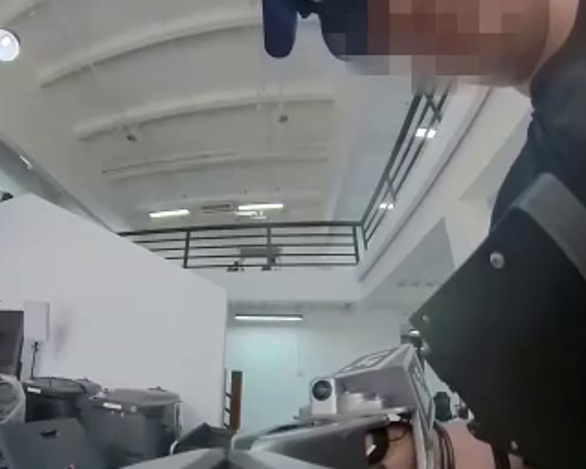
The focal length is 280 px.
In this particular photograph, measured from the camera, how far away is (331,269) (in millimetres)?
4324

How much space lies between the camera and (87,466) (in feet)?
2.54

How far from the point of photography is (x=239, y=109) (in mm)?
5464

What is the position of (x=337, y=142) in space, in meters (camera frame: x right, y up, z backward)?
(0.943, 1.927, -6.030)

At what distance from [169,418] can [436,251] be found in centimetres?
291.0

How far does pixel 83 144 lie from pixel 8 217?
10.049 feet

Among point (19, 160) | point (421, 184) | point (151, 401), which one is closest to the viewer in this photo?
point (151, 401)

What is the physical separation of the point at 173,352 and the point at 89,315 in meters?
1.13

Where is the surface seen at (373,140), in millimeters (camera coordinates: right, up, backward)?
(1614, 1869, -5686)

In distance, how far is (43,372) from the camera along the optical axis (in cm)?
198.7

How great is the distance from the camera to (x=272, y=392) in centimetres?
442.4

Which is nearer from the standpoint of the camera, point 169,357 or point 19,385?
point 19,385

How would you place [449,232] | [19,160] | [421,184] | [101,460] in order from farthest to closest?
1. [19,160]
2. [421,184]
3. [449,232]
4. [101,460]

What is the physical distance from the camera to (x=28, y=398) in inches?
47.15

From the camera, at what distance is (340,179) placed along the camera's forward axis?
6265mm

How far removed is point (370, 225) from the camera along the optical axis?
188.05 inches

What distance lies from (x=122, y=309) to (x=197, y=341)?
0.93m

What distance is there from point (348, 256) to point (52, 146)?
643.4 centimetres

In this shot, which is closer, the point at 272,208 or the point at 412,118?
the point at 412,118

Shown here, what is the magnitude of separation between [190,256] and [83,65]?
4.25 meters

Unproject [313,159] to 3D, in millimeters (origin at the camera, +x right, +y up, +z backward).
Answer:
(480, 1721, -6576)

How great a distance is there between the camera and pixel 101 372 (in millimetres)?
2092

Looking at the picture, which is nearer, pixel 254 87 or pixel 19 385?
pixel 19 385
